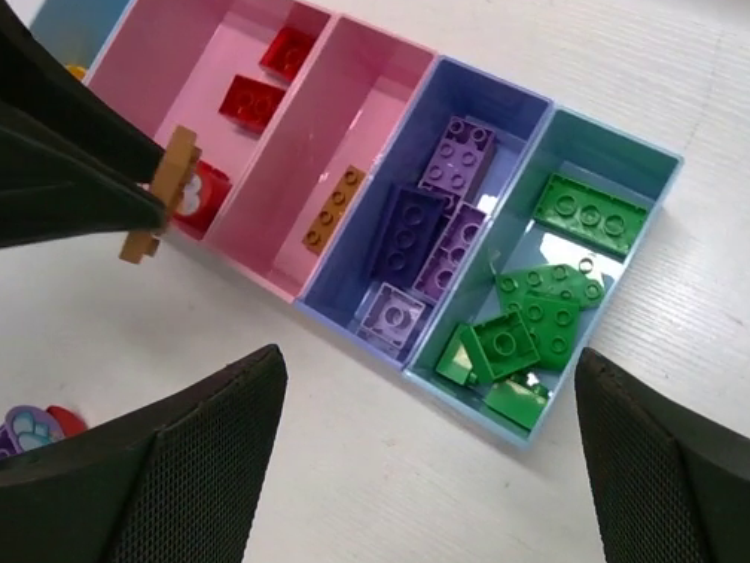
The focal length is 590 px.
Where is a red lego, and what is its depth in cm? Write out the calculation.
Pixel: (252, 100)
Endpoints: (240, 122), (260, 82)
Apparent size = √((260 - 240)² + (122 - 82)²) = 45 px
True size ≈ 3.2 cm
Depth = focal length · true size / apparent size = 590 · 3.2 / 45 = 42.0 cm
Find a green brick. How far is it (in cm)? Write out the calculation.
Pixel: (579, 212)
Endpoints: (542, 196), (636, 235)
Apparent size = √((636 - 542)² + (235 - 196)²) = 102 px
True size ≈ 6.2 cm
Depth = focal length · true size / apparent size = 590 · 6.2 / 102 = 35.9 cm
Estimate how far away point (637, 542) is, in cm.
10.0
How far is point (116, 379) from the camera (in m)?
0.431
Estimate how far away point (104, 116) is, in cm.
26.4
